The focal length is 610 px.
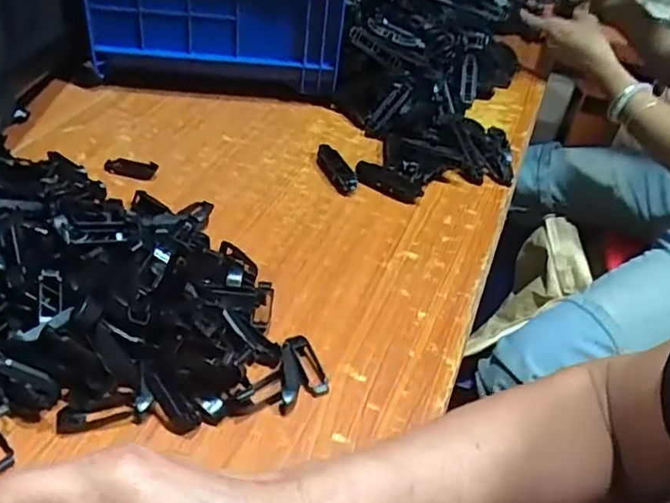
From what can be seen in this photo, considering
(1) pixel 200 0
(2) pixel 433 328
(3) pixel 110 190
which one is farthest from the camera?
(1) pixel 200 0

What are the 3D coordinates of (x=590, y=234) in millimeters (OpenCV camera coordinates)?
(401, -26, 973)

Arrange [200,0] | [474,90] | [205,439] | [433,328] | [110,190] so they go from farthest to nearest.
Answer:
1. [474,90]
2. [200,0]
3. [110,190]
4. [433,328]
5. [205,439]

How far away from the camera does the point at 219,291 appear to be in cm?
48.2

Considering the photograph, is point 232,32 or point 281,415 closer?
point 281,415

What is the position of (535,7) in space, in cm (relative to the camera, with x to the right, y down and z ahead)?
(34.3, -41.7, 105.6)

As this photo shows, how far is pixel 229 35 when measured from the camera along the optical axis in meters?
0.720

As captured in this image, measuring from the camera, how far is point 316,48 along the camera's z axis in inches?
29.00

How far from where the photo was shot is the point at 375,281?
548 mm

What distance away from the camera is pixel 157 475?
240 mm

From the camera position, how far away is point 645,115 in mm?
777

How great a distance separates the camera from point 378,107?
2.444 feet

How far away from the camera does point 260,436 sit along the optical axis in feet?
1.383

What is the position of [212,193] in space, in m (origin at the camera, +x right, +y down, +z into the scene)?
(-0.125, -0.058, 0.616)

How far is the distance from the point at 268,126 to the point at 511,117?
320mm

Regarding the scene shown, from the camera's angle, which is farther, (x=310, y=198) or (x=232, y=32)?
(x=232, y=32)

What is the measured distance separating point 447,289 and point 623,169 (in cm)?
53.8

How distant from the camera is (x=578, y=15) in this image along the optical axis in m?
0.860

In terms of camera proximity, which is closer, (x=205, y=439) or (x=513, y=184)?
(x=205, y=439)

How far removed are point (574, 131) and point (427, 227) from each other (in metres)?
0.745

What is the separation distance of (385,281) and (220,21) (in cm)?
37.3

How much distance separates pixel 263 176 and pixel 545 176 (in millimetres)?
523

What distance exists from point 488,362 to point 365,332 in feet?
1.059
